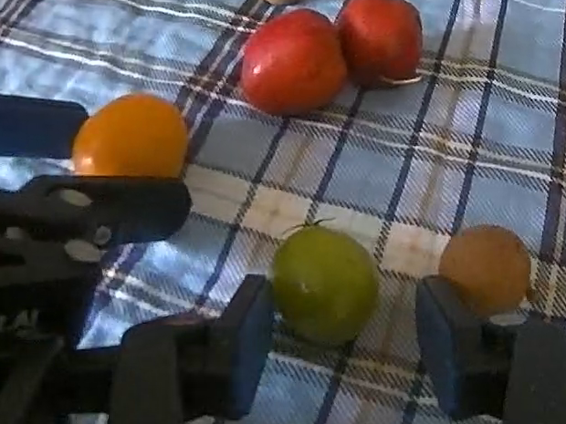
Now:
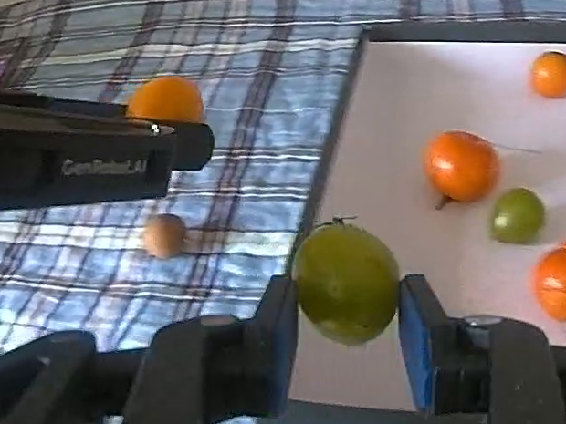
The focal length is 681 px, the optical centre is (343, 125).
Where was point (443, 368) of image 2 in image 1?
on the gripper
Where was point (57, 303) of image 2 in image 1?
hidden
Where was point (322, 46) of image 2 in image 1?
out of view
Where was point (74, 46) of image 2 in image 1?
out of view
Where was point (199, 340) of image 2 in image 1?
on the gripper
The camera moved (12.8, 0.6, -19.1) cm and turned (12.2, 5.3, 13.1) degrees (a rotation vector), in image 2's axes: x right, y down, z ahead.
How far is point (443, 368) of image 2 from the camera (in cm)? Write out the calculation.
Same point in image 1: it moves with the camera, so can't triangulate
Depth ≈ 9.3 cm
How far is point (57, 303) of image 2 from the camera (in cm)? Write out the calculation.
Same point in image 1: hidden, so can't triangulate
Depth ≈ 32.6 cm
